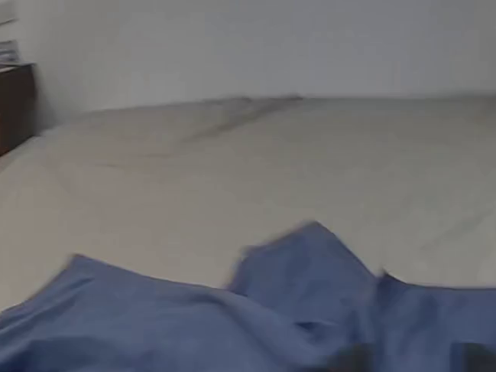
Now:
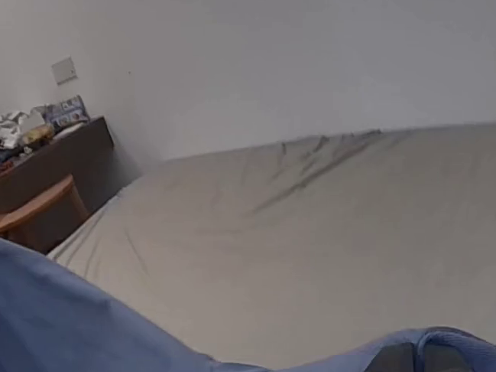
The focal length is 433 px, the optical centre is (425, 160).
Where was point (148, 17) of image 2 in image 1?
out of view
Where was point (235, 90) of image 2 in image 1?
[168, 46]
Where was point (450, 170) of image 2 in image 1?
[363, 122]
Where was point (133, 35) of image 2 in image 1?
out of view
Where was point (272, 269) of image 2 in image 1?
[194, 179]
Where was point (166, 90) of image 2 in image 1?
[100, 41]
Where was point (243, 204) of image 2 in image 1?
[166, 140]
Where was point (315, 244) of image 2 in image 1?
[236, 163]
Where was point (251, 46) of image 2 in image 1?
[190, 5]
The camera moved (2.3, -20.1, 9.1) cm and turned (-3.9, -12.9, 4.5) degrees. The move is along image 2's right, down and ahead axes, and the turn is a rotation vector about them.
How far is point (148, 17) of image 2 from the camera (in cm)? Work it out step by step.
Same point in image 1: out of view, so can't triangulate
Estimated depth ≈ 131.7 cm
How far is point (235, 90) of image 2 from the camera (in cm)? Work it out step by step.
Same point in image 1: (168, 46)
Lens distortion: too large to triangulate
Estimated depth ≈ 139.5 cm
